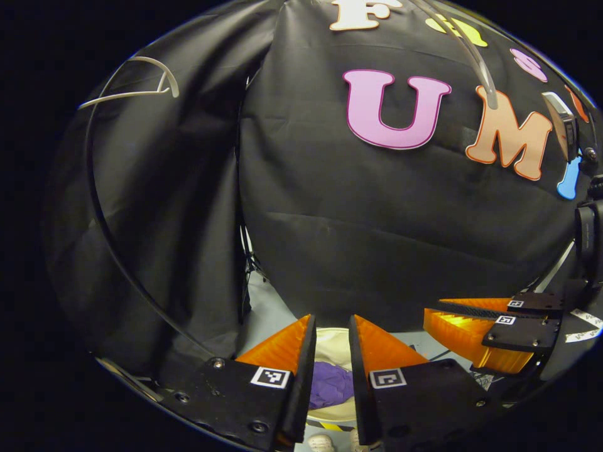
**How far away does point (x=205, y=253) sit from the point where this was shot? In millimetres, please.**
579 mm

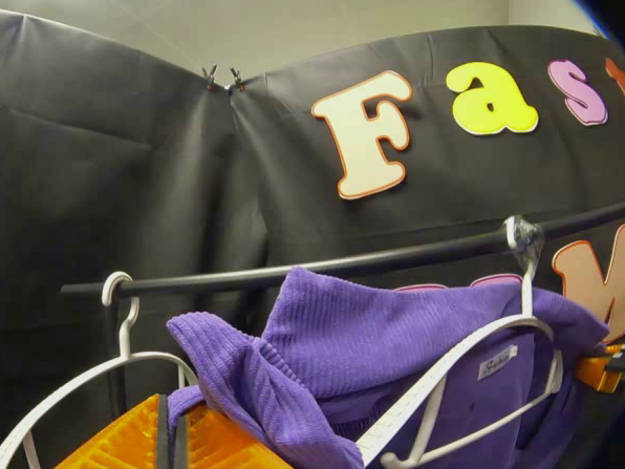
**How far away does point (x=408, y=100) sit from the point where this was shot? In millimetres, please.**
760 mm

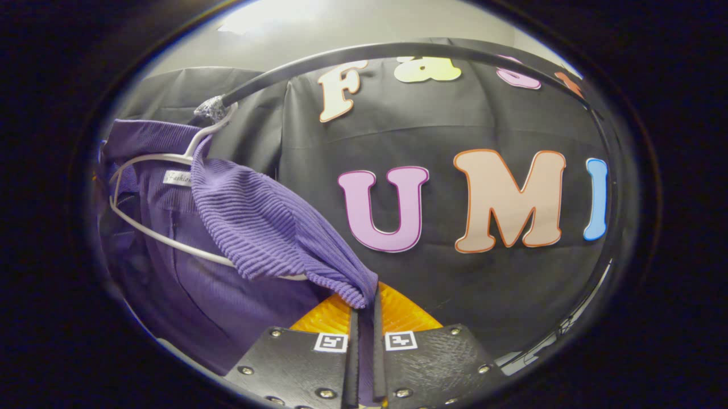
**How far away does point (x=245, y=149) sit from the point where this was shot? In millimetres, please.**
598 mm

